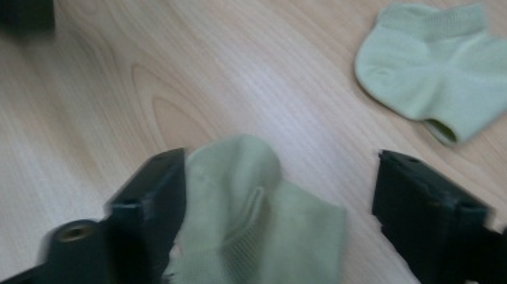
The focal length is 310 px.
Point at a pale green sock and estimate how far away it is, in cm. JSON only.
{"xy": [447, 73], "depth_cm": 18.8}
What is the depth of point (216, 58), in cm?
19.5
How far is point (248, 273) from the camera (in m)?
0.146
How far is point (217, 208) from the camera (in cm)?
15.4
